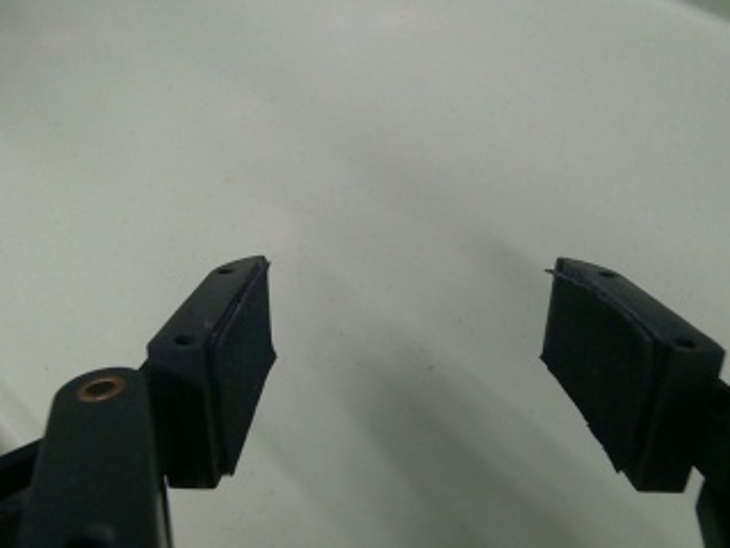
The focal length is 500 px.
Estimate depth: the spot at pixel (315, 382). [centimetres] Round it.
14

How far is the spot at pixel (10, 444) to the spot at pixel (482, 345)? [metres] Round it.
0.14

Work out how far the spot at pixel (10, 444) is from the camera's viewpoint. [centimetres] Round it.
14

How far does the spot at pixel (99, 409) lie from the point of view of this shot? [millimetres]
66

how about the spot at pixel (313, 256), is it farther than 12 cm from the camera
yes

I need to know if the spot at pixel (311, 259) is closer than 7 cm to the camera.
no

